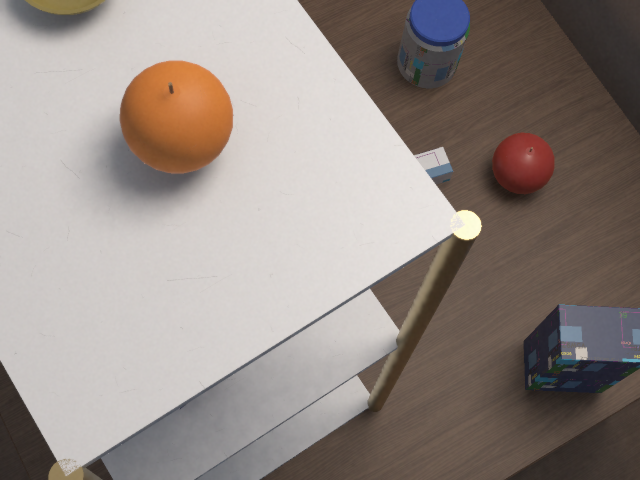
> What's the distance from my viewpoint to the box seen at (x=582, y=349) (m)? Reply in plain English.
The distance from the camera to the box seen at (x=582, y=349) is 1.105 metres.
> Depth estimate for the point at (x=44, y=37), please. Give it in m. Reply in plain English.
From where the picture was taken, the point at (x=44, y=37) is about 0.687 metres away.
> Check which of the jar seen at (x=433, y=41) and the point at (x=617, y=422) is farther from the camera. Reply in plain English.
Out of the jar seen at (x=433, y=41) and the point at (x=617, y=422), the one further from the camera is the point at (x=617, y=422).
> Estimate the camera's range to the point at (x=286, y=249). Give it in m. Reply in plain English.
The point at (x=286, y=249) lies at roughly 0.641 metres from the camera.
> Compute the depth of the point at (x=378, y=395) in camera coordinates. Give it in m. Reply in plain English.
In this image, the depth of the point at (x=378, y=395) is roughly 1.149 metres.
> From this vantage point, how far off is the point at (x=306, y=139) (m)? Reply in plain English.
Measured from the camera, the point at (x=306, y=139) is 0.669 metres away.
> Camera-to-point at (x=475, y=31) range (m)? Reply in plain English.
The image puts the point at (x=475, y=31) at a depth of 1.439 metres.
